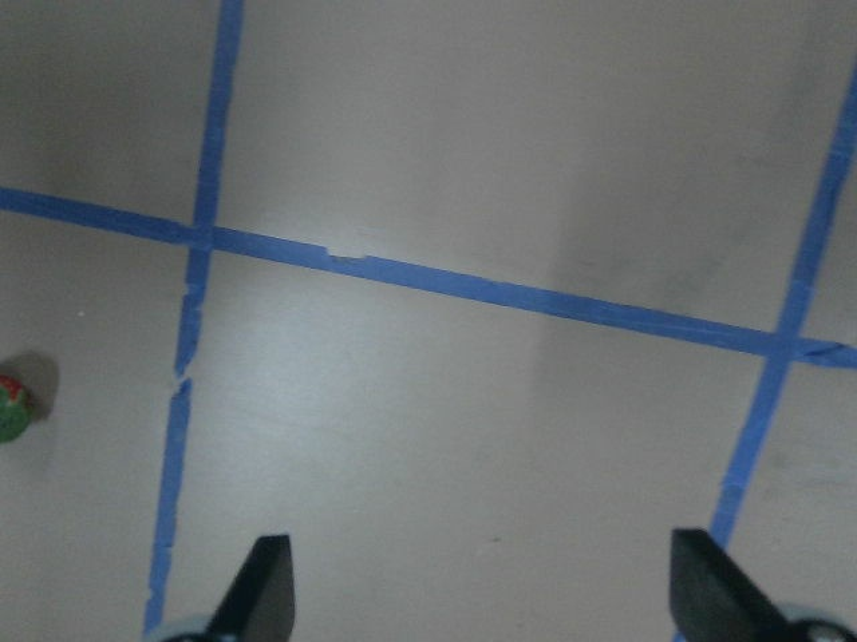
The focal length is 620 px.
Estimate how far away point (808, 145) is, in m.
0.237
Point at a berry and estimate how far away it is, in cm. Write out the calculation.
Pixel: (12, 407)
Endpoints: (17, 379), (17, 438)
Span in the image = 438 - 379 = 59 px
Actual span: about 2.7 cm
Distance from the camera = focal length * actual span / span in the image = 620 * 2.7 / 59 = 28.4 cm
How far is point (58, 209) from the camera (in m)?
0.267
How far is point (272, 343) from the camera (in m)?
0.270
